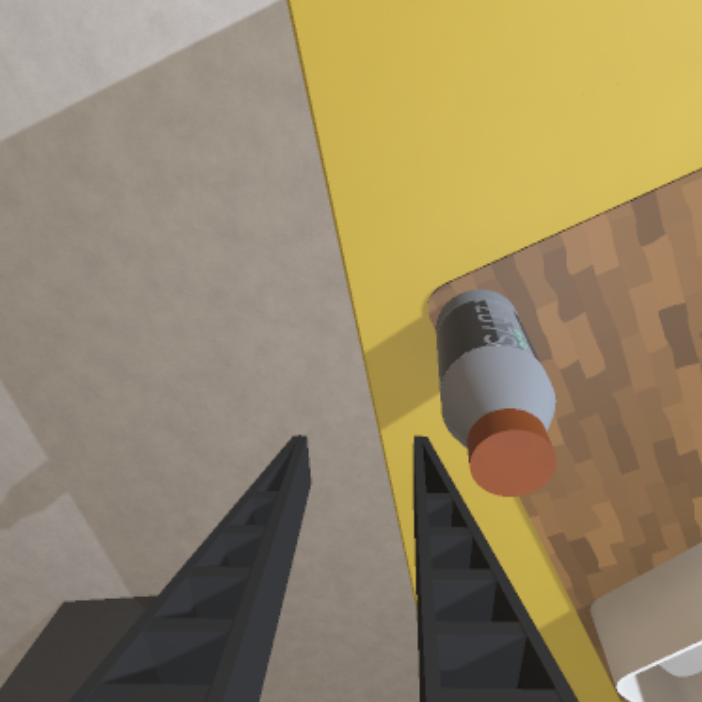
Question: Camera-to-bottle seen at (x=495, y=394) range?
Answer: 17.4 cm

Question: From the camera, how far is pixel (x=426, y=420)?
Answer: 30.2 cm

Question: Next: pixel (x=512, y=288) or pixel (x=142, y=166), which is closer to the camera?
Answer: pixel (x=512, y=288)

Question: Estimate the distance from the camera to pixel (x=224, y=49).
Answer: 81.7 cm

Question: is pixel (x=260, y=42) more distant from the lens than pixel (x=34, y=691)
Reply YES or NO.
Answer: NO

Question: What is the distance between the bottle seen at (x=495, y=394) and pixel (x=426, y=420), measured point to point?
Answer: 13.1 cm

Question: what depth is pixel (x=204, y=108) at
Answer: 86.3 cm

